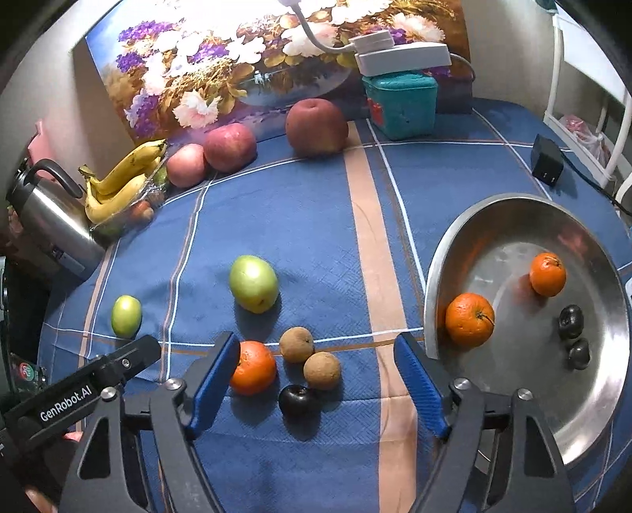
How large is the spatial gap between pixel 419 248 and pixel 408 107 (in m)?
0.181

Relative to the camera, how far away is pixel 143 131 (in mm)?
297

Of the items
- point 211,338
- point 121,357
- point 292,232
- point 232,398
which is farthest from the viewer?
point 292,232

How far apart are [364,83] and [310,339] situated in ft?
1.008

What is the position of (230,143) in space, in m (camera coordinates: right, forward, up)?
(-0.111, 0.275, 0.169)

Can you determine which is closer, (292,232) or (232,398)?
(232,398)

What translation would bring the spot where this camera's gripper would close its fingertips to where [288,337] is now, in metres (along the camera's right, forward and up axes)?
(-0.019, 0.032, -0.009)

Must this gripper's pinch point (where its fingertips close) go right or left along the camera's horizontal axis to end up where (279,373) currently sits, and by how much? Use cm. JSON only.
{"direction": "left", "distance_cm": 2.7}

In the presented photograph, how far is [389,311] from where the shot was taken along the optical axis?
16.9 centimetres

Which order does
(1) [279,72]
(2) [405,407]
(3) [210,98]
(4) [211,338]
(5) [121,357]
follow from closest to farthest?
1. (5) [121,357]
2. (2) [405,407]
3. (4) [211,338]
4. (1) [279,72]
5. (3) [210,98]

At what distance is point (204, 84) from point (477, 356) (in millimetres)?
459

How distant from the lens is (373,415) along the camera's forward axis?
13.9cm

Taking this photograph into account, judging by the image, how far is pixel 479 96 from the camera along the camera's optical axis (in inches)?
11.67

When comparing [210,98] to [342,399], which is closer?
[342,399]

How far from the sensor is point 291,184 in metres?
0.260

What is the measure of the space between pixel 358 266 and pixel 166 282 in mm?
214

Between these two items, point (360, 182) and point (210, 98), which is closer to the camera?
point (360, 182)

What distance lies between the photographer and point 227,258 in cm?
23.3

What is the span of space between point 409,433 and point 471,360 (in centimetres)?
6.6

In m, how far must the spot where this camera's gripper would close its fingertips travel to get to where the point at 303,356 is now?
0.037

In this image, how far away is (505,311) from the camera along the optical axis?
14.5 centimetres

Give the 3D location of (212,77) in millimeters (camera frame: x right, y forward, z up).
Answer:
(-151, 248, 287)

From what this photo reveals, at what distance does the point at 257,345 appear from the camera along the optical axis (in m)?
0.160

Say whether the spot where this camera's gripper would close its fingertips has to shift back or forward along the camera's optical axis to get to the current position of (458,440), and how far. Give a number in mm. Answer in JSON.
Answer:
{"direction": "back", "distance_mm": 84}

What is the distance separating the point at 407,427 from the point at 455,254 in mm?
126

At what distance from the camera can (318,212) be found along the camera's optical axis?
229 millimetres

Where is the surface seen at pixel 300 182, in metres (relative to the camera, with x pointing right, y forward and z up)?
(-0.017, 0.259, 0.100)
